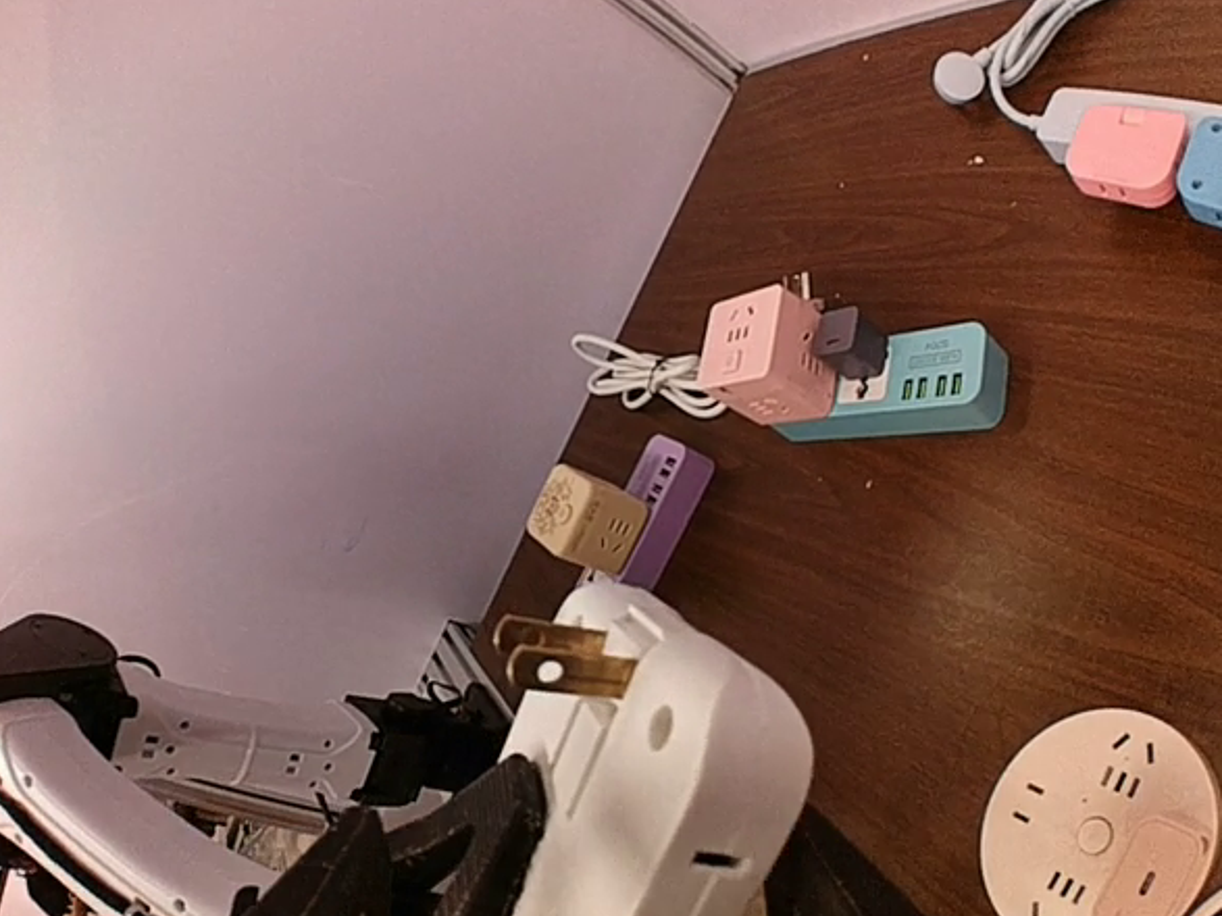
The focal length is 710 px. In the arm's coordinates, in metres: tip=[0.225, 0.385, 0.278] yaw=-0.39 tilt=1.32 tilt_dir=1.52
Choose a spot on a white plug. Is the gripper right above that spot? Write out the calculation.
White plug: at (671, 796)
Where the gripper would land: (1067, 850)
Offset right in the image ≈ 0.028 m, after correcting for the viewing angle (in raw pixels, the point is left of the landing spot)
Offset up in the image ≈ 0.000 m
Image right, in the arm's axes = (cos(yaw), sin(yaw)) = (cos(-0.39), sin(-0.39)) = (0.925, -0.380)
Image up, in the arm's axes = (-sin(yaw), cos(yaw)) = (0.380, 0.925)
Move = offset right × image right + offset up × image up = 0.028 × (0.925, -0.380) + 0.000 × (0.380, 0.925) = (0.026, -0.011) m
New position = tip + move = (0.225, 0.385) + (0.026, -0.011) = (0.251, 0.374) m
Distance to move = √(0.026² + (-0.011)²) = 0.028 m
Lined up (within 0.02 m)? 0.028 ≥ 0.02, so no
